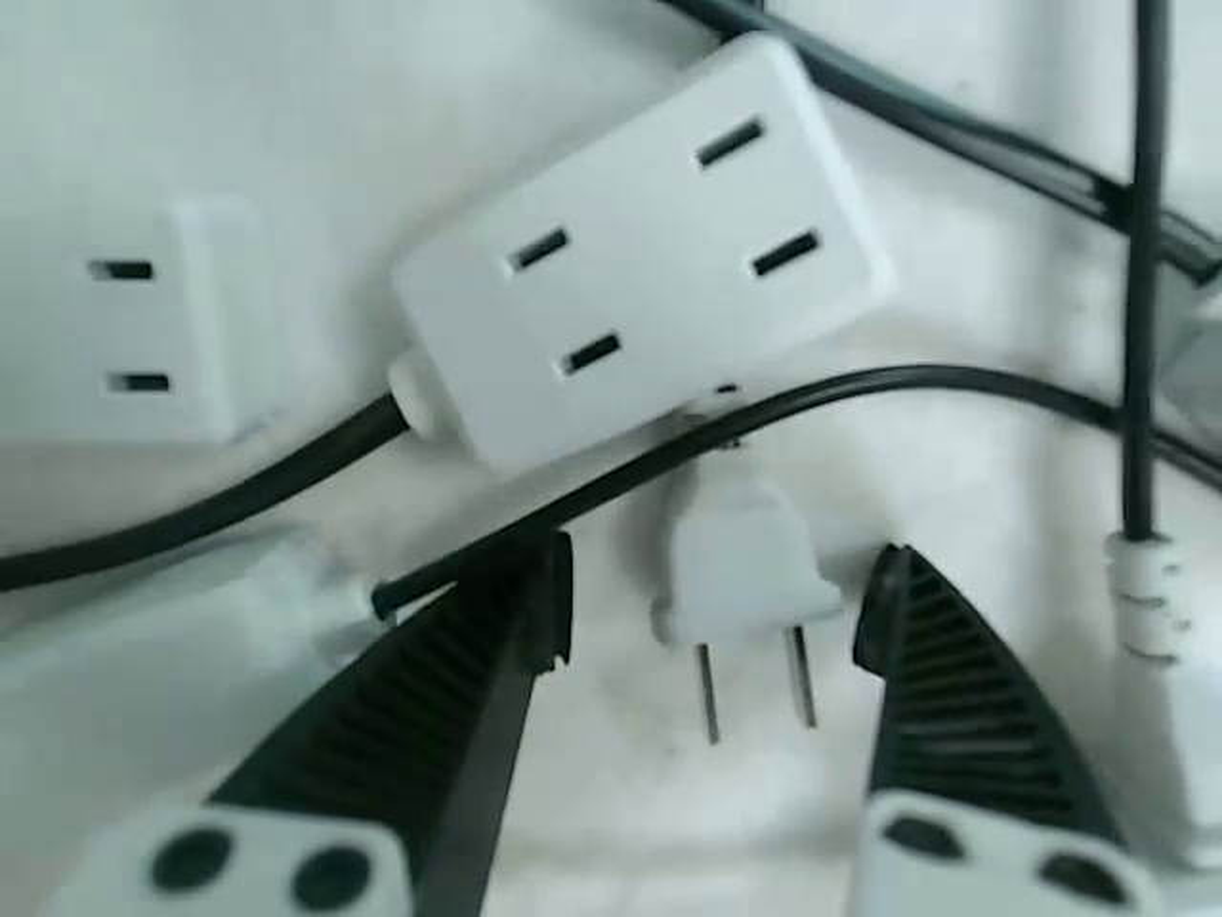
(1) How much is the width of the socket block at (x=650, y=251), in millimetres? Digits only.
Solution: 30
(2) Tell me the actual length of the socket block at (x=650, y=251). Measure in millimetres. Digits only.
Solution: 51
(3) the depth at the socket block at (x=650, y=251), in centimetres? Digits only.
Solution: 9.5
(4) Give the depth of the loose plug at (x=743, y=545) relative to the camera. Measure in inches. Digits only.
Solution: 4.4
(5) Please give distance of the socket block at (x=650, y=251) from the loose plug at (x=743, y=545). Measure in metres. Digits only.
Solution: 0.041
